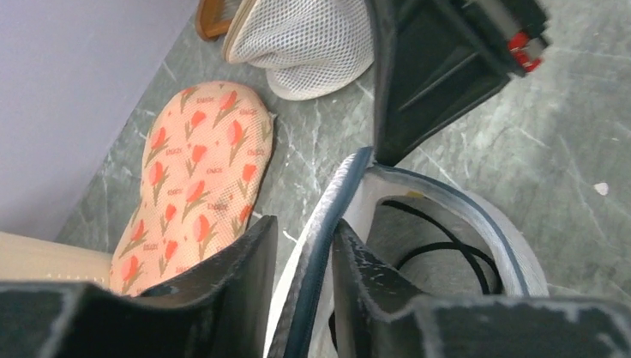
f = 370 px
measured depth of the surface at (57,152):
22.5 inches
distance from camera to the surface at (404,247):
13.5 inches
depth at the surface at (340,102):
17.1 inches
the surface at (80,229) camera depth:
23.4 inches
